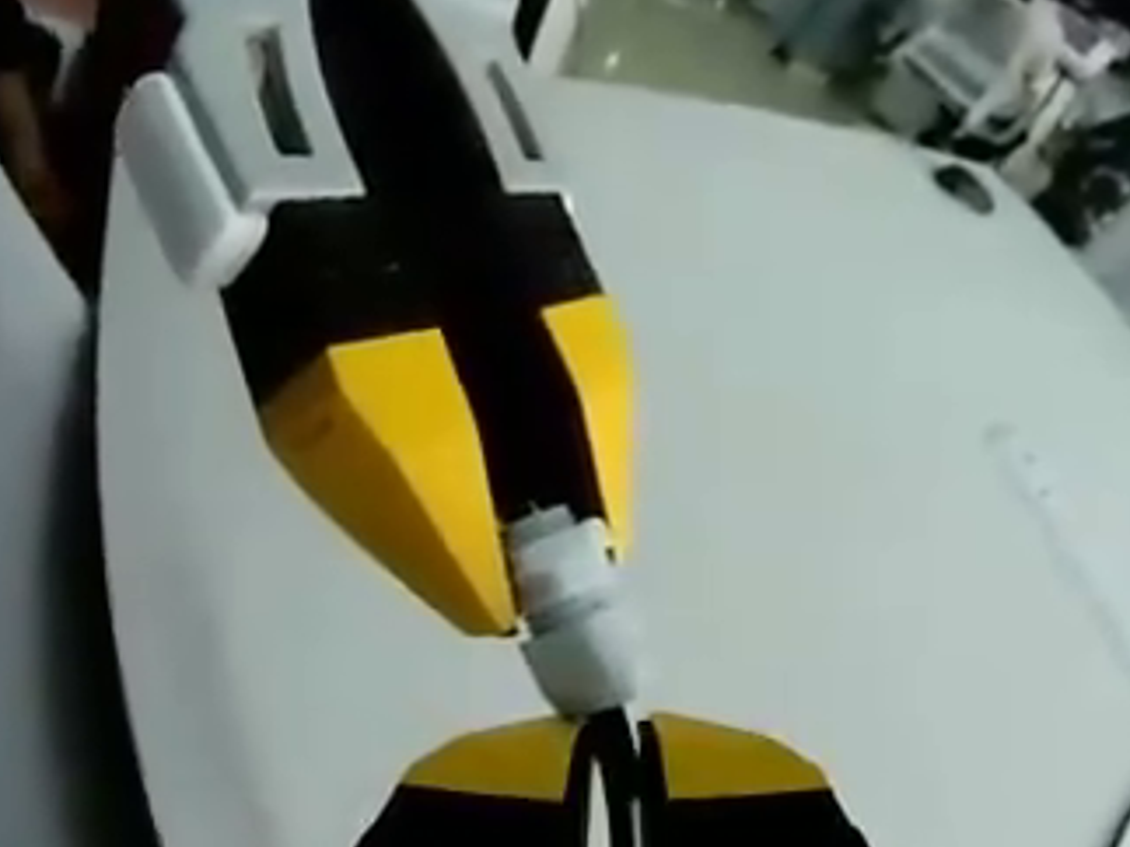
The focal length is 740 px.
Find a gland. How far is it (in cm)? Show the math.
Position in the image: (565, 589)
Opposite edges: (520, 620), (624, 606)
Span in the image = √((624 - 520)² + (620 - 606)²) = 105 px
Real span ≈ 1.6 cm
Distance = focal length · real span / span in the image = 740 · 1.6 / 105 = 11.3 cm
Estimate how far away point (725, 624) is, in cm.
33.1
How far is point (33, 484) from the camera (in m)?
0.247
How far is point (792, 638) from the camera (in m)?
0.338
